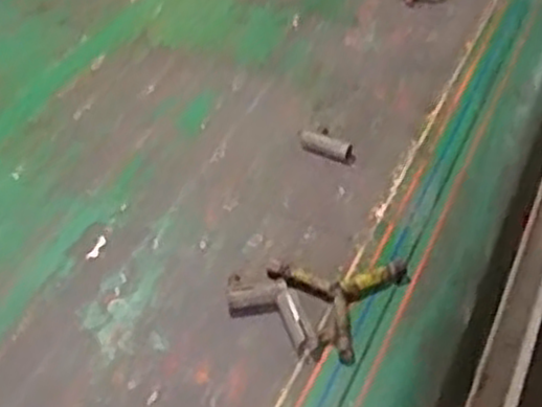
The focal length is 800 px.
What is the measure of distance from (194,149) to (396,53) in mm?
366

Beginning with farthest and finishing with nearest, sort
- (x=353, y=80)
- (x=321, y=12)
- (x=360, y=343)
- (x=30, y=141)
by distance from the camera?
(x=321, y=12) → (x=353, y=80) → (x=30, y=141) → (x=360, y=343)

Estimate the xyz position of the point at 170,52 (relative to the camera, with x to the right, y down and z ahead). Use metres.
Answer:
(-0.147, -0.219, 1.147)

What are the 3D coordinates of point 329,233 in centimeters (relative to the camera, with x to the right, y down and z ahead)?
(6.4, 3.3, 89.3)

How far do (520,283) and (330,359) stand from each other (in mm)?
238

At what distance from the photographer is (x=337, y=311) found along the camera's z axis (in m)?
0.795

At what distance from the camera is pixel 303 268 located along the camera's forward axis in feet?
2.717

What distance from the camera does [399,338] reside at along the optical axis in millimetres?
801

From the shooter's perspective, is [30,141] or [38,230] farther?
[30,141]

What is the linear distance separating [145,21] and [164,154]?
1.087 feet

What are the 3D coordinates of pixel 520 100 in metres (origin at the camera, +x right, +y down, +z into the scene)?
(0.339, -0.140, 1.112)

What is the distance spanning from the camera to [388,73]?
1.130 metres

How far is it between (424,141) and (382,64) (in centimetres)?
19.4

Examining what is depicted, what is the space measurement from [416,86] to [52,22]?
1.844 feet

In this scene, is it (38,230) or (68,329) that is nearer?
(68,329)

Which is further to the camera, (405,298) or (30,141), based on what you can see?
(30,141)

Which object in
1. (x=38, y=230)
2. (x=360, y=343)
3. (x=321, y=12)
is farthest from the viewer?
(x=321, y=12)

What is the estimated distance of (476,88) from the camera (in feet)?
3.620

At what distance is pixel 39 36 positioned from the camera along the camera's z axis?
1186 mm

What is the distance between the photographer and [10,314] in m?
0.789

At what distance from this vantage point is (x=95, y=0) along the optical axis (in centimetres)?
127.1

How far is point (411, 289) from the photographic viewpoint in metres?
0.840

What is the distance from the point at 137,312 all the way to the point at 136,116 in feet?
1.075
